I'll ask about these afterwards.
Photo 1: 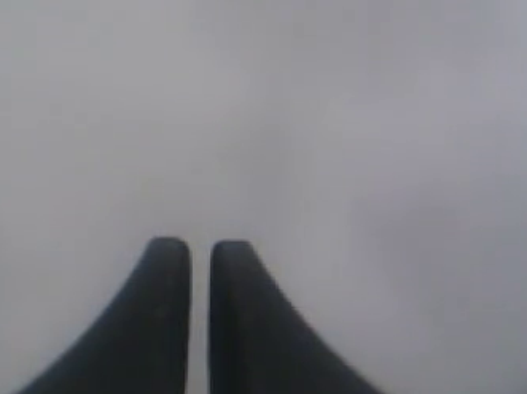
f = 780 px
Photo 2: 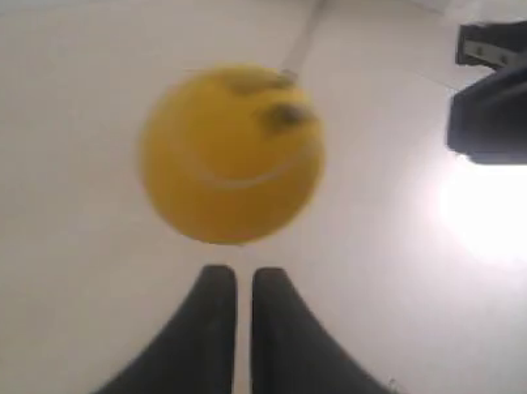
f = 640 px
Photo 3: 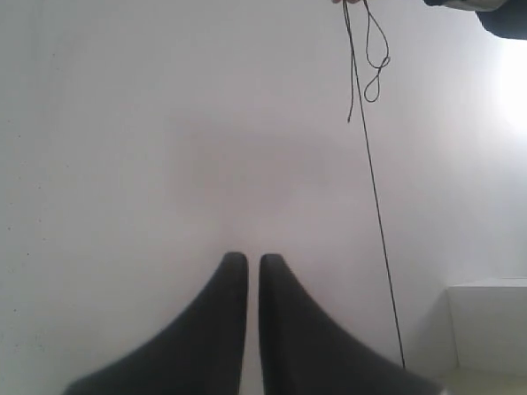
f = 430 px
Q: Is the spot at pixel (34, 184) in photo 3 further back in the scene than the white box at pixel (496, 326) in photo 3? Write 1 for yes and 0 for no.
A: 0
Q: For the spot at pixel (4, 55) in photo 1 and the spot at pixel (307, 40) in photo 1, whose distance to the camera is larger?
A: The spot at pixel (307, 40) in photo 1.
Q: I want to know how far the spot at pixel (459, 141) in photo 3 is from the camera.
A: About 142.5 cm.
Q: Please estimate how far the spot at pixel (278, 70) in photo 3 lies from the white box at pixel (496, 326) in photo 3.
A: About 90.1 cm.
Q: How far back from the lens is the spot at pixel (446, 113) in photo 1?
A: About 90.8 cm.
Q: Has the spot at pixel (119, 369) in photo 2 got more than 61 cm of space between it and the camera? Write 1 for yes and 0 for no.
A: 0
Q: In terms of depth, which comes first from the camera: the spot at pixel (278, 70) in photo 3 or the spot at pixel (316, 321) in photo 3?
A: The spot at pixel (316, 321) in photo 3.
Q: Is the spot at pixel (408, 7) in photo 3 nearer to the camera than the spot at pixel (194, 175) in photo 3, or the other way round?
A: The spot at pixel (194, 175) in photo 3.
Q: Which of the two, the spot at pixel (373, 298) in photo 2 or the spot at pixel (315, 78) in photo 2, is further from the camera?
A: The spot at pixel (315, 78) in photo 2.
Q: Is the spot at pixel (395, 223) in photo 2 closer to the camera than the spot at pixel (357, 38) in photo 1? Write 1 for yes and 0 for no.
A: 1
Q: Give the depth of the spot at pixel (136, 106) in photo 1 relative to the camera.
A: About 67.2 cm.
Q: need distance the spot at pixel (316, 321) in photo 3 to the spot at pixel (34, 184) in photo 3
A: About 62.1 cm.
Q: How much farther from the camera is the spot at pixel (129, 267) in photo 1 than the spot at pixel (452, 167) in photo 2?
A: 12.4 cm.
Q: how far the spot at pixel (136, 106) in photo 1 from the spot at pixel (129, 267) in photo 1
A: About 14.4 cm.
